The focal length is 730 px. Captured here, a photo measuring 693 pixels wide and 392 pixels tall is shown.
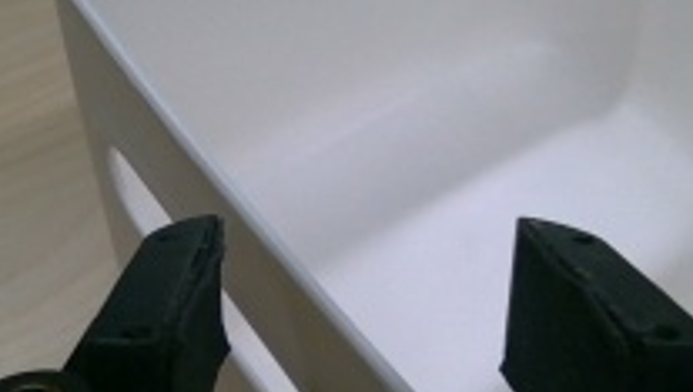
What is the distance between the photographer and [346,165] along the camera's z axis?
299 millimetres

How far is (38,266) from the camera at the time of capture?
258mm

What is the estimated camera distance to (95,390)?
7.3 centimetres

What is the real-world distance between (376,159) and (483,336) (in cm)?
8.6

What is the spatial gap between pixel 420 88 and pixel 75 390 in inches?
10.71

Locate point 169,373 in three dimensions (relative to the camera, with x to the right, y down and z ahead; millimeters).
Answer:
(-18, 18, 74)

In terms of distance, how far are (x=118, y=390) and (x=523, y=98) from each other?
29.0cm

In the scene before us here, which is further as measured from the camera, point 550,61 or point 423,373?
point 550,61

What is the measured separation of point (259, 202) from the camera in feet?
0.93

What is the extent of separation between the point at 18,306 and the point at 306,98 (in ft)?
0.44

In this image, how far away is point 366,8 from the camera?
287 mm

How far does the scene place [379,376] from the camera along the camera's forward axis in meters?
0.09

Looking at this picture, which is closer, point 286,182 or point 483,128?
point 286,182

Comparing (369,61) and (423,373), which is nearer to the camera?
(423,373)

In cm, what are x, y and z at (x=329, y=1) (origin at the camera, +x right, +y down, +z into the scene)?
(-0.7, -7.1, 27.2)

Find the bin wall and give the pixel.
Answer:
[98,125]

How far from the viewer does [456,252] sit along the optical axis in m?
0.28

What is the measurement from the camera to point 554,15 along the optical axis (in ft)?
1.12
